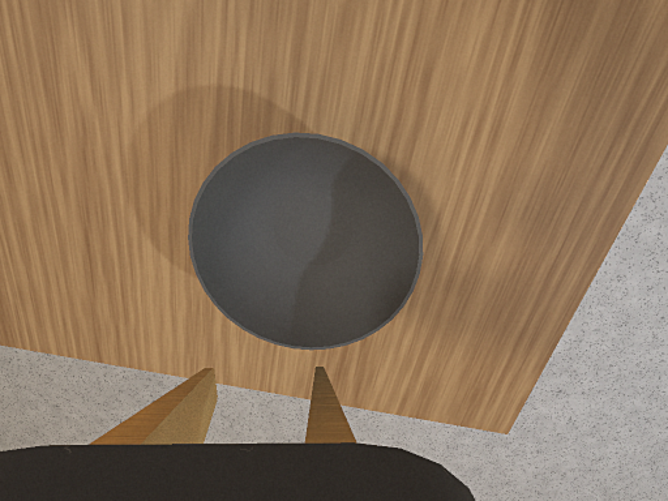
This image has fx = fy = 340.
> Work out how far the bowl at (305,242) is from the camera's viewpoint.
328 mm
> Can you tell how much farther the camera is from the spot at pixel (115,291) than from the spot at pixel (527,65)?
106 mm
> distance from camera to the spot at pixel (557,176)?
295 mm
> How far is it from the bowl at (305,242) over to the spot at pixel (527,65)?
232 mm
> Check if the spot at pixel (429,411) is closer to camera than the spot at pixel (636,437).
yep
